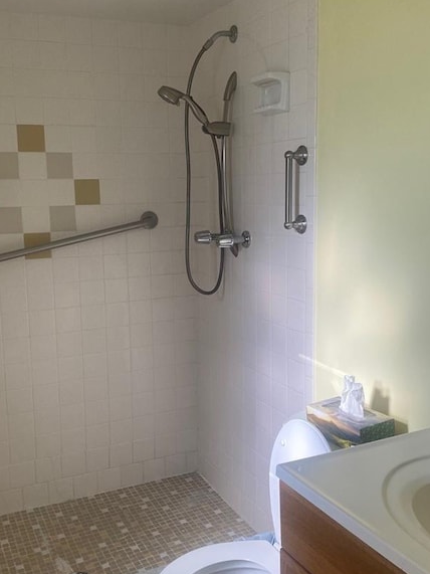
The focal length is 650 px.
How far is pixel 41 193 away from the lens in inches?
100

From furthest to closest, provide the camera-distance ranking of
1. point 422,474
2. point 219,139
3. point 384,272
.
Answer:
1. point 219,139
2. point 384,272
3. point 422,474

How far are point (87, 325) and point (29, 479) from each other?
0.68 m

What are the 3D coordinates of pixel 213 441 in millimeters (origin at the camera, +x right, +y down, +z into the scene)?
(-7, 668, 2821)

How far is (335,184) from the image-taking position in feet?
6.18

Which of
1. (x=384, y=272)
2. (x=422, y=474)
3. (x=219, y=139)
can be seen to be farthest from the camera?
(x=219, y=139)

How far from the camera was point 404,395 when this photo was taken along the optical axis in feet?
5.45

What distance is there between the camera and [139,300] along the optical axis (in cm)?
278

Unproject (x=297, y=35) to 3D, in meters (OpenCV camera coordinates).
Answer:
(0.25, -0.77, 2.01)

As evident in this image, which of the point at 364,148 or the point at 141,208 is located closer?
the point at 364,148

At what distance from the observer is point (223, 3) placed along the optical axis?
2391mm

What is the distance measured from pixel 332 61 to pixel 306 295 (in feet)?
2.28

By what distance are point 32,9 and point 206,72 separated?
0.69 m

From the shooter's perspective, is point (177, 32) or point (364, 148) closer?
point (364, 148)

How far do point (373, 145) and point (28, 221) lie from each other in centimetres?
141

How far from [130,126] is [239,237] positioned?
69cm

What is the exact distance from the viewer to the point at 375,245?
1.74m

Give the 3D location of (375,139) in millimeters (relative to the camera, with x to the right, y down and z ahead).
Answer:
(416, -384, 1710)

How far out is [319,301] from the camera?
2.00 meters

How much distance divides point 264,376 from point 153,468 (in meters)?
0.87

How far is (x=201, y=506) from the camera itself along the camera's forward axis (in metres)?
2.68

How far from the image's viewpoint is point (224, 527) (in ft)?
8.25

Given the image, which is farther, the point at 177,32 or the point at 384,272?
the point at 177,32
